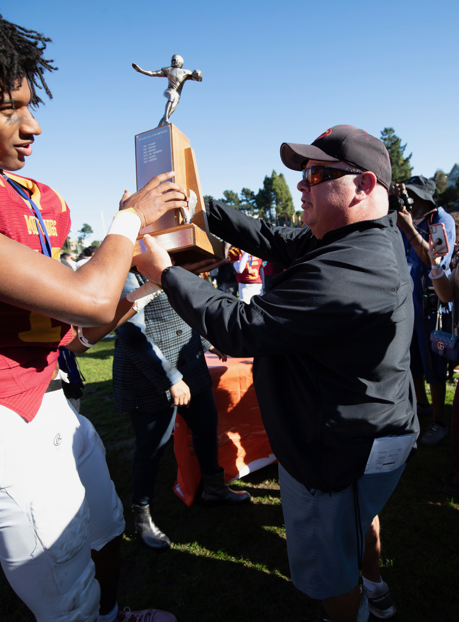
Distance from the lanyard near [37, 215] to the trophy near [185, 168]?
a) 24.6 cm
b) 11.6 cm
c) 52.1 cm
Answer: c
the silver football player figurine, width
a) 10.8 cm
b) 21.2 cm
Answer: b
Tell me the distance from the viewpoint to the lanyard near [37, 215].
a) 43.5 cm
b) 64.9 cm
c) 29.1 cm
d) 97.0 cm
Answer: d
Check the length of the baseball cap near [343, 151].
a) 39.1 cm
b) 10.5 cm
c) 16.3 cm
d) 25.2 cm
Answer: d
longest dimension the sunglasses
a) 45.1 cm
b) 25.1 cm
c) 13.9 cm
Answer: c
